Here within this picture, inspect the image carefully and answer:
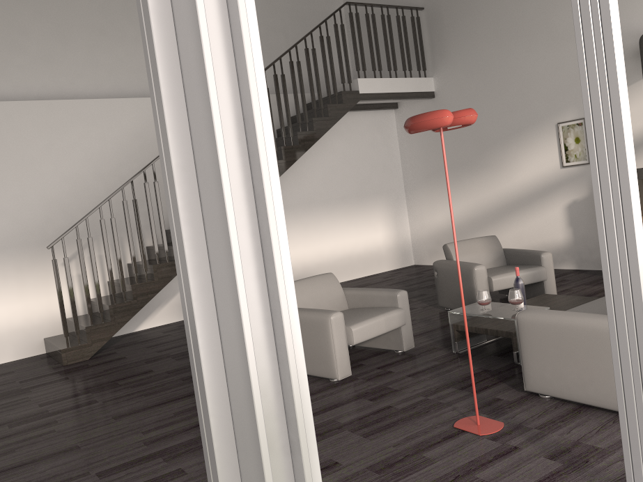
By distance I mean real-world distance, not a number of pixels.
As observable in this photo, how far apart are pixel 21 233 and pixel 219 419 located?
6705 mm

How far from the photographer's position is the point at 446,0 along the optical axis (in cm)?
914

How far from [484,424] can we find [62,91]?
7363 mm

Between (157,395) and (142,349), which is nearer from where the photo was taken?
(157,395)

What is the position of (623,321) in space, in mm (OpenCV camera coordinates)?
(1170, 312, 2395)

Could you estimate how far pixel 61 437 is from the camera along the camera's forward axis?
4347mm

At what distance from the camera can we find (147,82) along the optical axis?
9.13 metres

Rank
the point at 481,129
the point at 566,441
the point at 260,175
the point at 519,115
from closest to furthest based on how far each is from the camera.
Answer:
the point at 260,175 → the point at 566,441 → the point at 519,115 → the point at 481,129

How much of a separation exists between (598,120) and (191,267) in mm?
1725

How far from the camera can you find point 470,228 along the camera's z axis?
9467 millimetres

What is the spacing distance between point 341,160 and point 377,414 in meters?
6.34

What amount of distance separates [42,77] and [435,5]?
18.9 feet

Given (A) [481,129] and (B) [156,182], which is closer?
(B) [156,182]

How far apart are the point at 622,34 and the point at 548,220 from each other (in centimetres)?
248

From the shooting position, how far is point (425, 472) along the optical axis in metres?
3.08

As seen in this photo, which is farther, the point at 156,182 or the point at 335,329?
the point at 156,182

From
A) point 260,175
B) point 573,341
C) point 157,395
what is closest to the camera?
point 260,175

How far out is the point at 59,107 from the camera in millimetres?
7508

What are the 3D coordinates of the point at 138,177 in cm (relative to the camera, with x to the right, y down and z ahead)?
(-238, -82, 805)

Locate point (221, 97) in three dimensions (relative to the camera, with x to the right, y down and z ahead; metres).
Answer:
(-0.22, -0.32, 1.37)

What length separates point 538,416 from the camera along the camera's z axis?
3.57 metres

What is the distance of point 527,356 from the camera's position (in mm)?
3840

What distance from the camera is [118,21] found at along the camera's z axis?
8.90 meters
